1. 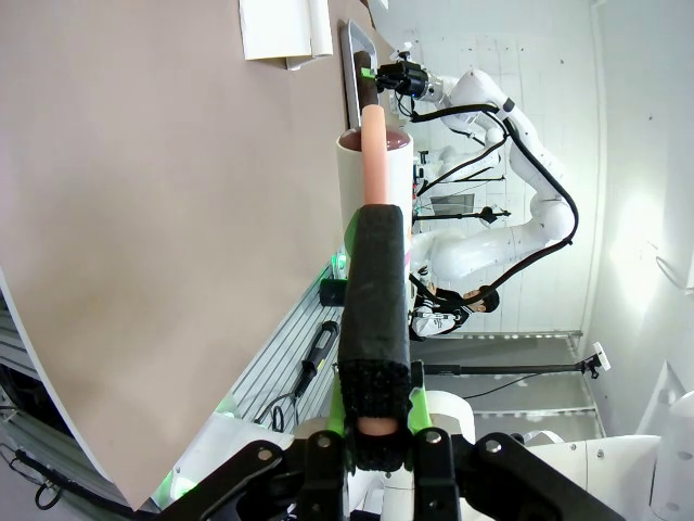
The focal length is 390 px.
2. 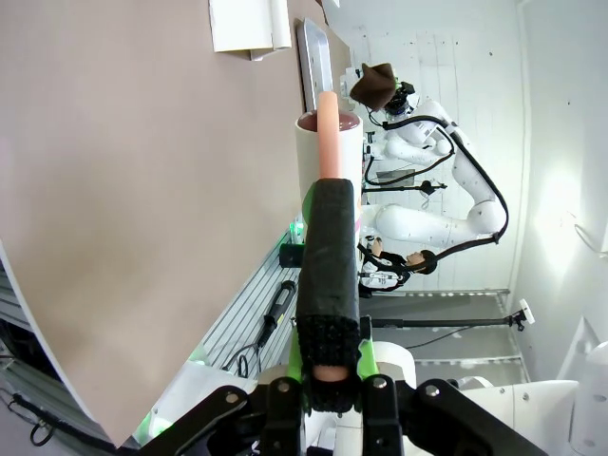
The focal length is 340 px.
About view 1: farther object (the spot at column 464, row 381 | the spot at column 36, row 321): The spot at column 464, row 381
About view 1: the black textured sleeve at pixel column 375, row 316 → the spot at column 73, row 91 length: 0.8ft
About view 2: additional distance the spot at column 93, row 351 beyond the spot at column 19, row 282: 0.2ft
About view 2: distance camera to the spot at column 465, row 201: 12.1ft
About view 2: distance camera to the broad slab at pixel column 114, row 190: 0.9ft
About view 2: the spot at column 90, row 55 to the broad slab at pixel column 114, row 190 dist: 0.4ft
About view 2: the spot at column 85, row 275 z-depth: 0.8ft
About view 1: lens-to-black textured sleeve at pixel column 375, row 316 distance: 0.4ft
